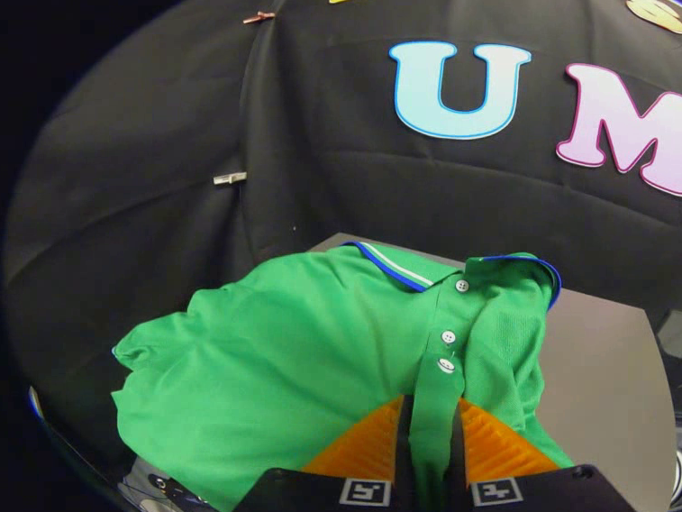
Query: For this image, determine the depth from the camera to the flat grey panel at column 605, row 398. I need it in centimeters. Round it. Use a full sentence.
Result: The distance from the camera to the flat grey panel at column 605, row 398 is 13 centimeters.
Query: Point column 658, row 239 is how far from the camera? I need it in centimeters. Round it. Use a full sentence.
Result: Point column 658, row 239 lies at roughly 43 centimeters from the camera.
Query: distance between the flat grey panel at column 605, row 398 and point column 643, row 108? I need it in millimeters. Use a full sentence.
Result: The estimated distance from point column 643, row 108 to the flat grey panel at column 605, row 398 is 761 millimeters.
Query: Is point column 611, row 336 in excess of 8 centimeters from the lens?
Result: Yes
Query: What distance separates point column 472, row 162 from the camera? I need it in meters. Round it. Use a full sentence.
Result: The range from the camera to point column 472, row 162 is 0.65 meters.
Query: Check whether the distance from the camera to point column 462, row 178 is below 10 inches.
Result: No
